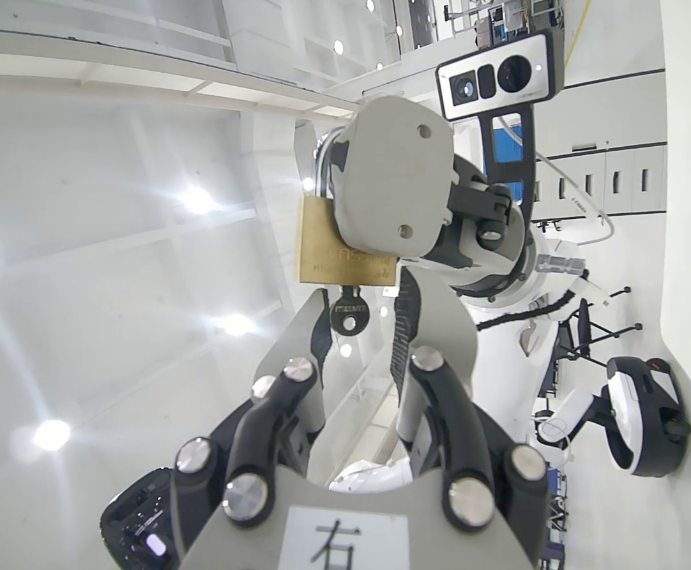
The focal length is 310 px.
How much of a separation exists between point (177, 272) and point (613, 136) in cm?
415.7

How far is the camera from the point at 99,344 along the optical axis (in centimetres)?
305.1

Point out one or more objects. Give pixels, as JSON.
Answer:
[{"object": "key", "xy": [349, 316]}, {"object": "lock", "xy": [344, 249]}]

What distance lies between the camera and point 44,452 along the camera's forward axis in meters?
2.645

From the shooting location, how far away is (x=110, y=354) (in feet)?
10.271

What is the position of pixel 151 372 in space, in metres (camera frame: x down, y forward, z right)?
(1.001, 3.442, -2.213)

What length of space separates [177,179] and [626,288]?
4.508 meters

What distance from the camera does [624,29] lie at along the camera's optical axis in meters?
2.228

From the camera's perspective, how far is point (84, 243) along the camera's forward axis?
2.937 metres

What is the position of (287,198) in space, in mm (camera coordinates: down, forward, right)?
(-1353, 4757, -840)

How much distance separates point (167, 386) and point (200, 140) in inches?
121.22

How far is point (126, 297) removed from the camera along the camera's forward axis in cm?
325.6

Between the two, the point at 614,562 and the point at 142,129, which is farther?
the point at 142,129

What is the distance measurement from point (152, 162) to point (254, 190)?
1345 millimetres

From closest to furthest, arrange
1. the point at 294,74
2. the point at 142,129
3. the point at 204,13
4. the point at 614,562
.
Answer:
the point at 614,562
the point at 142,129
the point at 204,13
the point at 294,74

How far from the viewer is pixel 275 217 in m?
4.571

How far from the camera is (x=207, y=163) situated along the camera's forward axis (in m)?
3.950

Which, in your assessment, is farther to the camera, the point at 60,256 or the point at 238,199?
the point at 238,199
